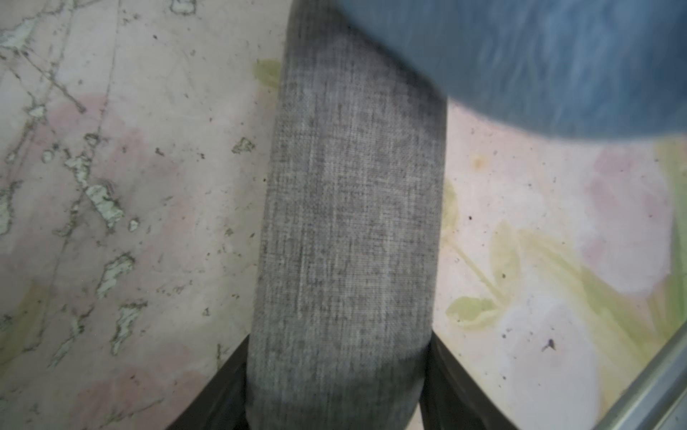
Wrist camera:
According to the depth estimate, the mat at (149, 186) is 3.9in from the camera.
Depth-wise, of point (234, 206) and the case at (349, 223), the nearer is the case at (349, 223).
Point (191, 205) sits 4.0in from the camera.
